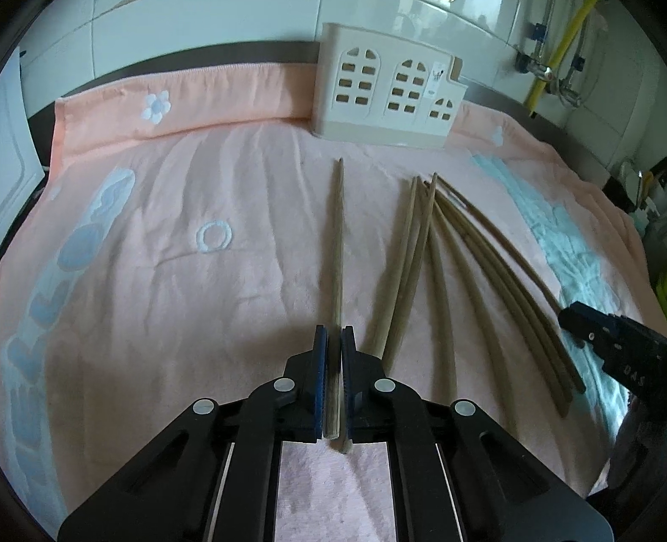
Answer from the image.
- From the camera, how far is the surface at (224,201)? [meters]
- 0.187m
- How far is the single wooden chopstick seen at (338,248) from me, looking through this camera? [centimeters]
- 17.0cm
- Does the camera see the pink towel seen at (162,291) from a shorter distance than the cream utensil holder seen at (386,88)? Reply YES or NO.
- YES
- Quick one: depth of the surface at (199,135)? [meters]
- 0.254m
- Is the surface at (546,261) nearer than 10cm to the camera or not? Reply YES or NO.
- NO
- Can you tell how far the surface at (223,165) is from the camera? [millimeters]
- 217mm
